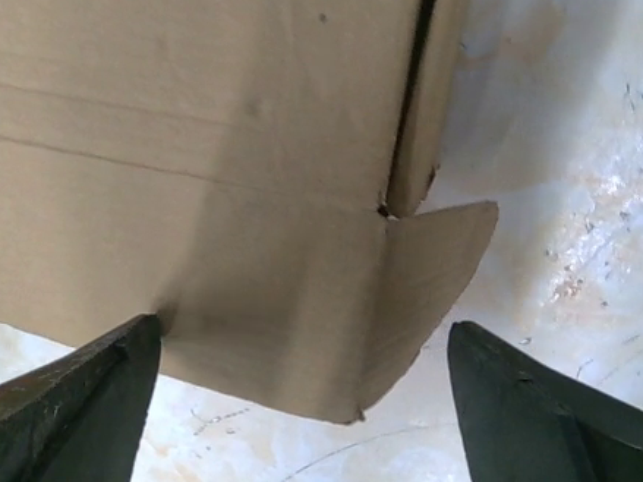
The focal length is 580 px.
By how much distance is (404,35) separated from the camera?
0.393 feet

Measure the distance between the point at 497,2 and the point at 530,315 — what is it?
99 millimetres

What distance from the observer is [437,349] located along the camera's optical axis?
205 millimetres

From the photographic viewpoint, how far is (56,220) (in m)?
0.152

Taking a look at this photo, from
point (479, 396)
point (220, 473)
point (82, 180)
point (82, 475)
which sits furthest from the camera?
point (220, 473)

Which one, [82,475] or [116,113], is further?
[116,113]

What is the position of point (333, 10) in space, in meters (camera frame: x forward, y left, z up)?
(0.122, -0.002, 0.048)

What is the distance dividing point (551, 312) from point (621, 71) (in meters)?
0.077

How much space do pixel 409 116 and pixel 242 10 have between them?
0.142 feet

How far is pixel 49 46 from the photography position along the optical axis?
0.140m

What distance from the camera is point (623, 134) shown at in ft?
0.553

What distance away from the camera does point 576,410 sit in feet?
0.287

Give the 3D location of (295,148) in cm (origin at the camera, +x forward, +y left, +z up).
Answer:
(13.0, 0.6, 2.1)

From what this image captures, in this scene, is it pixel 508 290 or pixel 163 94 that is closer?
pixel 163 94

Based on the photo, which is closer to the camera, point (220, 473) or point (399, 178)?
point (399, 178)

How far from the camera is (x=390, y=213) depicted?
13.2cm

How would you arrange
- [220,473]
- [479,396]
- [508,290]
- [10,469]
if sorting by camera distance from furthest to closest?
[220,473]
[508,290]
[479,396]
[10,469]

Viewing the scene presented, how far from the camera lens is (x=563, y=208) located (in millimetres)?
179

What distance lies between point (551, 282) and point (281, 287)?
0.317 ft

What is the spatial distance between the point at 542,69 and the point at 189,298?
120 mm

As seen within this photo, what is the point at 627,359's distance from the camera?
18.8 cm

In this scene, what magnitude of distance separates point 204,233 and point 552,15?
0.115 metres

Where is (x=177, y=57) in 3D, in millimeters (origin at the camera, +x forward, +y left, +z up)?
(133, 33, 42)
